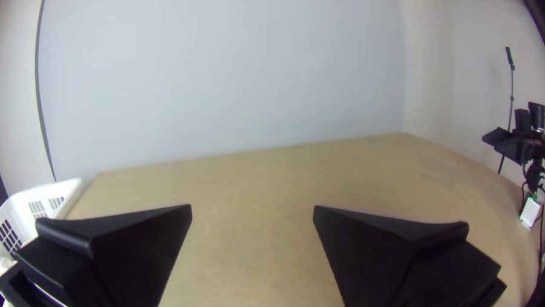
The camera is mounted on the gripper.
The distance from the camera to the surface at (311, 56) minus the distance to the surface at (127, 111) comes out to 16.8 cm.
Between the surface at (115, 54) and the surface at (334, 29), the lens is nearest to the surface at (115, 54).
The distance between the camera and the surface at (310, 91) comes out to 80.8 cm.
